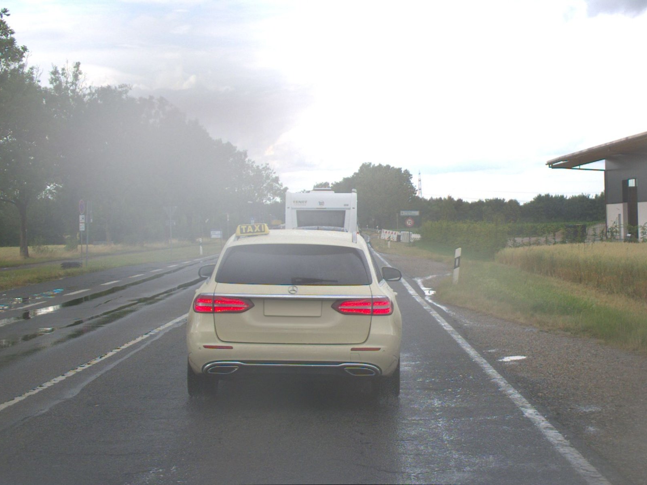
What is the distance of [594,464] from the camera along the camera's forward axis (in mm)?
8921

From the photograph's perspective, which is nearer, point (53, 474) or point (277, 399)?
point (53, 474)

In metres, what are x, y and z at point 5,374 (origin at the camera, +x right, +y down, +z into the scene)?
(-3.35, 1.38, 14.63)

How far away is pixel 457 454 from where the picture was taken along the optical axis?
9366 mm

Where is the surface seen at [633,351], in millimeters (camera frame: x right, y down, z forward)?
(3969, 1381, 17685)

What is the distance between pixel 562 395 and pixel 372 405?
2.80m

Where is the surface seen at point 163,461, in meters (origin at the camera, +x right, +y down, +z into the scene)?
(-1.03, 1.40, 8.93)

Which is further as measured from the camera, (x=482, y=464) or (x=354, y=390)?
(x=354, y=390)

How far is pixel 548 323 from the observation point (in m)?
21.5

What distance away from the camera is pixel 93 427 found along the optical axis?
34.1 feet

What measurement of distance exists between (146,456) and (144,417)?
1.98m

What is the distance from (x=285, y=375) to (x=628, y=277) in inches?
961

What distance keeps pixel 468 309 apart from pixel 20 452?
53.6ft

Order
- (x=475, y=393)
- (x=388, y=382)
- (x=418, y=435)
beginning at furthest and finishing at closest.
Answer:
(x=475, y=393) → (x=388, y=382) → (x=418, y=435)

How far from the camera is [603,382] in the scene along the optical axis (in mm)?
14353

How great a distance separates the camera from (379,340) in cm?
1092

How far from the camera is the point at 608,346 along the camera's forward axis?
1829cm

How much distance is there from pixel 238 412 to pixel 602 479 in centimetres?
343

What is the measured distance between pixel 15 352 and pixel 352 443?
8.08 metres

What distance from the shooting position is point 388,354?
10.9m

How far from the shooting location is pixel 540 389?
13.4 metres

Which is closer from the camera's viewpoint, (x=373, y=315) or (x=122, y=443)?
(x=122, y=443)

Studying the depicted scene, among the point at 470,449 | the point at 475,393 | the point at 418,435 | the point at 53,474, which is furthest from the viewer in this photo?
the point at 475,393
